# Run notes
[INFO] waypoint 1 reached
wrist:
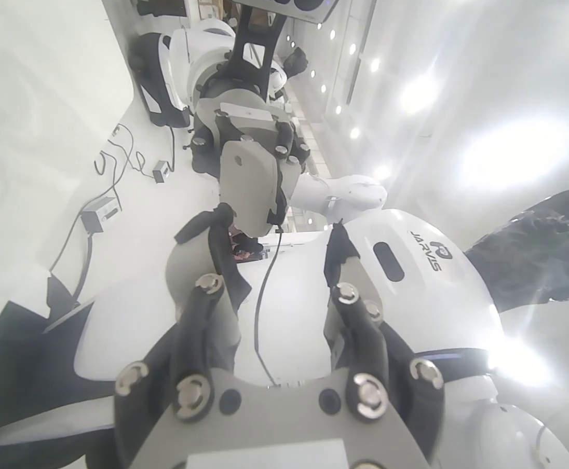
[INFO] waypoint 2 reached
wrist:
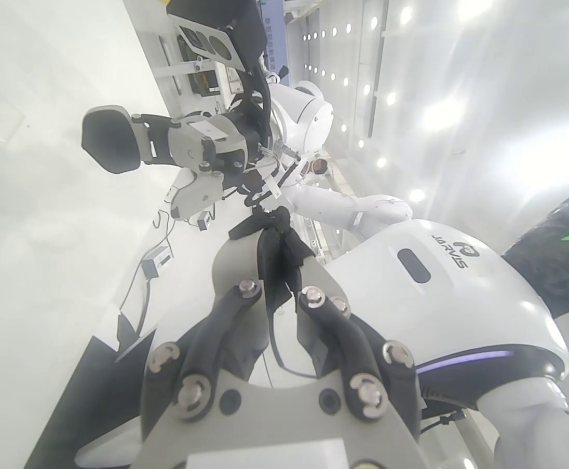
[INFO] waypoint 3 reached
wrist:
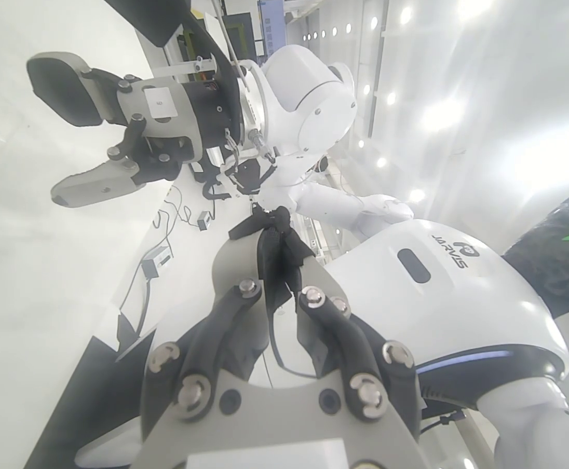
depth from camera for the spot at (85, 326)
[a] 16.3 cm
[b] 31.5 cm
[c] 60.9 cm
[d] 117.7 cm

[b] 31.5 cm

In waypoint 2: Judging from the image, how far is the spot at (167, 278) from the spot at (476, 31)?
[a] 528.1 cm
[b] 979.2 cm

[a] 528.1 cm

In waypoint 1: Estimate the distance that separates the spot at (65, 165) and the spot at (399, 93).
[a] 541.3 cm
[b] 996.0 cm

[a] 541.3 cm

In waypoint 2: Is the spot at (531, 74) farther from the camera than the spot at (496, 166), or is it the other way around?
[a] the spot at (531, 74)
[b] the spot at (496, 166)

[b] the spot at (496, 166)

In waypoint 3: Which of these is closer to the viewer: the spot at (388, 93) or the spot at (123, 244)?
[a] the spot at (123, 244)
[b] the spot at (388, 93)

[a] the spot at (123, 244)

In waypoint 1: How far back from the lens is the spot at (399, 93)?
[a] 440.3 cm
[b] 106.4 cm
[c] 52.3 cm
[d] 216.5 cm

[a] 440.3 cm

